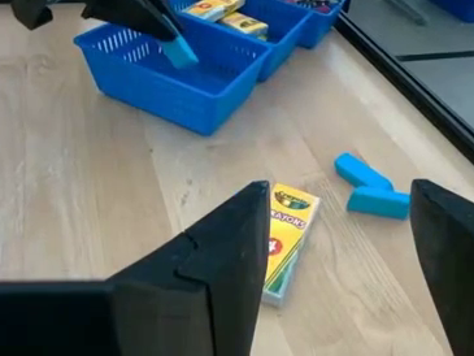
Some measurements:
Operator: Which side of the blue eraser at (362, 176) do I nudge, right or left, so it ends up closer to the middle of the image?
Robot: Right
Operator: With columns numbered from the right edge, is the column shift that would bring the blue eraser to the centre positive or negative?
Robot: Positive
